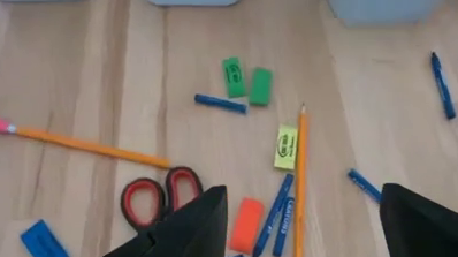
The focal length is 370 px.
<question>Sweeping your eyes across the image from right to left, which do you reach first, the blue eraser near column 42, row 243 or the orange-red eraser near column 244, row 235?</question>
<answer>the orange-red eraser</answer>
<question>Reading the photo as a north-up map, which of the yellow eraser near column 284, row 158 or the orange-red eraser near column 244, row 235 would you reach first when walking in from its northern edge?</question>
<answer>the yellow eraser</answer>
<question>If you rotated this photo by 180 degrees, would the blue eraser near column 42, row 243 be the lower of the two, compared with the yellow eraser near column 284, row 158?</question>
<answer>no</answer>
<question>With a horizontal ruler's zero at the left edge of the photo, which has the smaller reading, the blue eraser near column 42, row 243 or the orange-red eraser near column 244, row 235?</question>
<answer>the blue eraser</answer>
